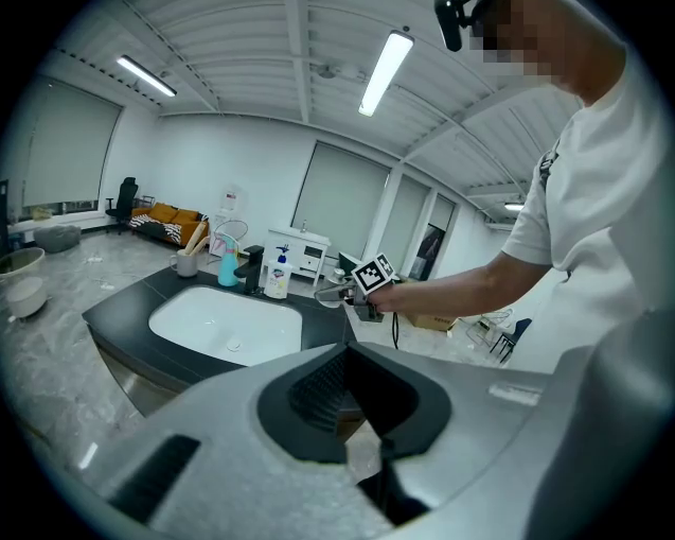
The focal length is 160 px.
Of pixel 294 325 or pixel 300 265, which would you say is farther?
pixel 300 265

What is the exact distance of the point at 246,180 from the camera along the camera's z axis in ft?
8.432

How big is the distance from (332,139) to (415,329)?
3.710 metres

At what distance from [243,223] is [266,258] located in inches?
38.20

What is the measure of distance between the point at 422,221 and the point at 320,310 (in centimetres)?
347.4

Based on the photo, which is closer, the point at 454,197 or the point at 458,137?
the point at 458,137

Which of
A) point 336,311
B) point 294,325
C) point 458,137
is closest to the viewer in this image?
point 294,325

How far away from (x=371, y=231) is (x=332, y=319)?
287.1cm

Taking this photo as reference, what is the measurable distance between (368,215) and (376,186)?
2.099 feet

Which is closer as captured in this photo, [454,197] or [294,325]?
[294,325]

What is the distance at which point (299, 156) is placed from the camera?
8.470ft

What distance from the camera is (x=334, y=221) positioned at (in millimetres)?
3082

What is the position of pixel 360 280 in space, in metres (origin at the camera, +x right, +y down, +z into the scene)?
(0.054, 0.025, 0.366)

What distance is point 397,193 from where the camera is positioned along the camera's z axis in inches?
121.31

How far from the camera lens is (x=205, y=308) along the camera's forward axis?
42.5 centimetres

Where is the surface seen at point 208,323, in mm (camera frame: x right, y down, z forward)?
(-371, 153, 377)

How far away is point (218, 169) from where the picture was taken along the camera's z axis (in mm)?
2412

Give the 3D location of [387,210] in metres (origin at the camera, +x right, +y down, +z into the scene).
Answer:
(1.002, -1.199, 3.029)

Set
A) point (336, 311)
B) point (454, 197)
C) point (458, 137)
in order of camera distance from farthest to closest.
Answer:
point (454, 197) > point (458, 137) > point (336, 311)

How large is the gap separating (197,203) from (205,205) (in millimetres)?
203

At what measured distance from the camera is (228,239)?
0.534 m

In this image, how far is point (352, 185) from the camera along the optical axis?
2916 millimetres

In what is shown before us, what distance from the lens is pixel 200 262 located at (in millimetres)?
2139
